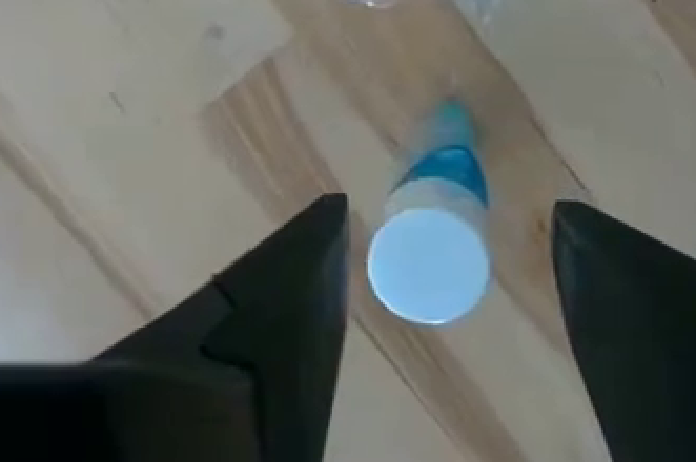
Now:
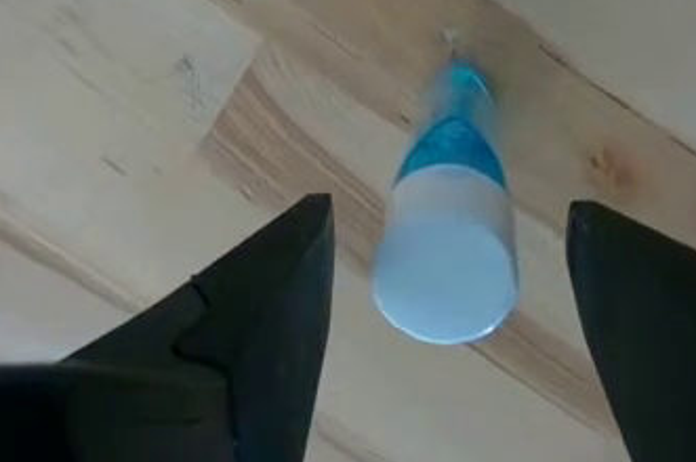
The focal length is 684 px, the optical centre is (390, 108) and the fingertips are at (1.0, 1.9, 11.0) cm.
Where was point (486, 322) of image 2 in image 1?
[458, 308]
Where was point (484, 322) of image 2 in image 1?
[457, 308]
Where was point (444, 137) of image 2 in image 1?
[449, 159]
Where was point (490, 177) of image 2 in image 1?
[480, 200]
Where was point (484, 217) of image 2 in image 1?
[474, 228]
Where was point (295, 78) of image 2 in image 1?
[309, 76]
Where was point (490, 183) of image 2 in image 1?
[479, 205]
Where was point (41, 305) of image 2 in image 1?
out of view
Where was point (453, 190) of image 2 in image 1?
[453, 201]
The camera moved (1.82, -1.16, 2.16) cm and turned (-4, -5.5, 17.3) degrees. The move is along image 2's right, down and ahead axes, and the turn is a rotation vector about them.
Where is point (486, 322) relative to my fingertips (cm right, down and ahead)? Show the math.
Same point in image 1: (458, 308)
Lens distortion: small
With the camera's turn undone = (458, 308) rotated by (4, 5.5, -17.3) degrees = (572, 222)
Parallax in y = 222 − 322 = -100 px
Pixels from centre = 222 − 108 = 114 px
Depth = (focal length × move down − pixels from centre × move ahead) / parallax = (684 × (-1.16) − 114 × 2.16) / (-100) = (-793.44 − 246.24) / (-100) = -1039.68 / (-100) = 10.4 cm
Right of the camera = (x − centre x) × depth / focal length = (486 − 390) × 10.4 / 684 = 1.5 cm
Down from the camera = (y − centre y) × depth / focal length = (322 − 108) × 10.4 / 684 = 3.3 cm
From the fingertips = (right, down, depth) − fingertips = (1.5, 3.3, 10.4) − (1.0, 1.9, 11.0) = (0.5, 1.4, -0.6) cm
Is that point where the fingertips would close? maybe
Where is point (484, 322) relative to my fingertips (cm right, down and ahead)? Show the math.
Same point in image 1: (457, 308)
Lens distortion: small
With the camera's turn undone = (457, 308) rotated by (4, 5.5, -17.3) degrees = (571, 222)
Parallax in y = 222 − 322 = -100 px
Pixels from centre = 222 − 108 = 114 px
Depth = (focal length × move down − pixels from centre × move ahead) / parallax = (684 × (-1.16) − 114 × 2.16) / (-100) = (-793.44 − 246.24) / (-100) = -1039.68 / (-100) = 10.4 cm
Right of the camera = (x − centre x) × depth / focal length = (484 − 390) × 10.4 / 684 = 1.4 cm
Down from the camera = (y − centre y) × depth / focal length = (322 − 108) × 10.4 / 684 = 3.3 cm
From the fingertips = (right, down, depth) − fingertips = (1.4, 3.3, 10.4) − (1.0, 1.9, 11.0) = (0.4, 1.4, -0.6) cm
Is that point where the fingertips would close? maybe
